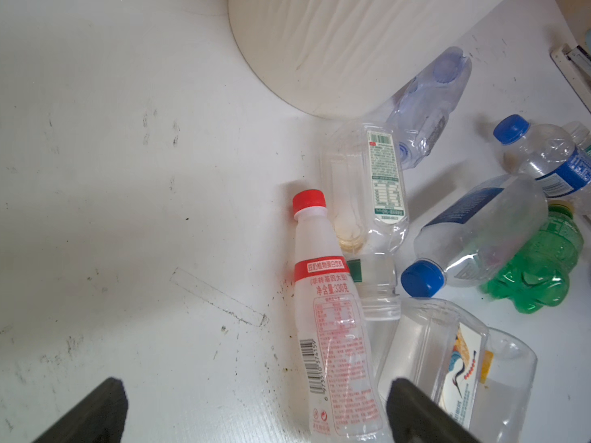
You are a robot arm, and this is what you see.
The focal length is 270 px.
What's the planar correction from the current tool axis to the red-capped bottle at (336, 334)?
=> 0.056 metres right and 0.054 metres down
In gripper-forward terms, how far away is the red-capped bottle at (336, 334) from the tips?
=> 0.080 metres
